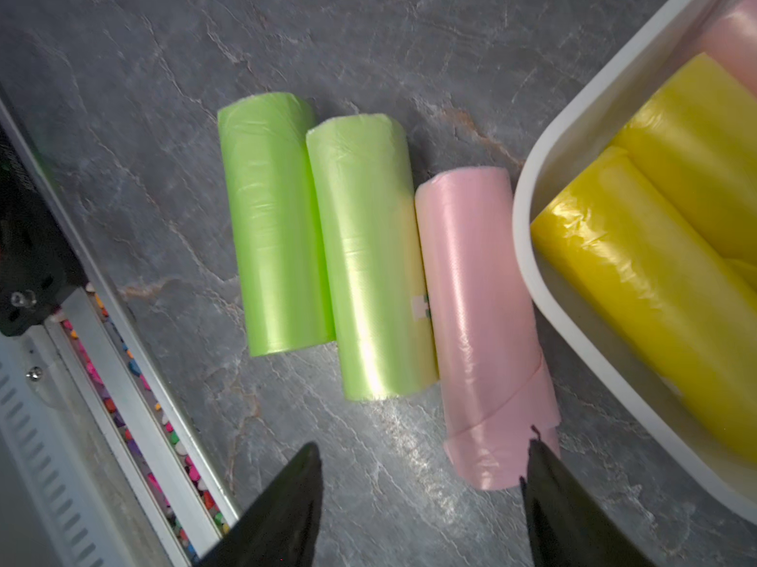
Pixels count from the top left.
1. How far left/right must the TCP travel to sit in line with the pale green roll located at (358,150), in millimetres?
30 mm left.
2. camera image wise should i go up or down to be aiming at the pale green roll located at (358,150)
Up.
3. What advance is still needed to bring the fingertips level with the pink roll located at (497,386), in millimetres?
38 mm.
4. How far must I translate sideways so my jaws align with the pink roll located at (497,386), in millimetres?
31 mm right.
